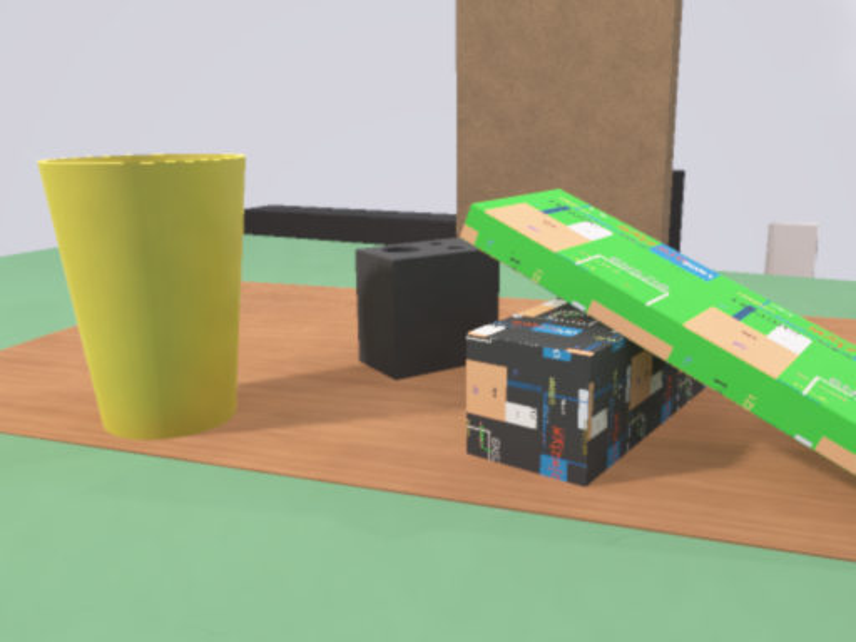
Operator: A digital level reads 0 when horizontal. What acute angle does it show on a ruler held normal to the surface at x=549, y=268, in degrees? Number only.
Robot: 0
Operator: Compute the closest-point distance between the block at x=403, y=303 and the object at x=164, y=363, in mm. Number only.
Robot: 69
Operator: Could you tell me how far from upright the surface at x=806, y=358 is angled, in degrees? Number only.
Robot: 67
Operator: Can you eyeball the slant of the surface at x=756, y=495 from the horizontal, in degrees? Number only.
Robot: 0
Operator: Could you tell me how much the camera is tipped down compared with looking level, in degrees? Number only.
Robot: 14
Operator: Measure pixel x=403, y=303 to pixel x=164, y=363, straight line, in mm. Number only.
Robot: 117
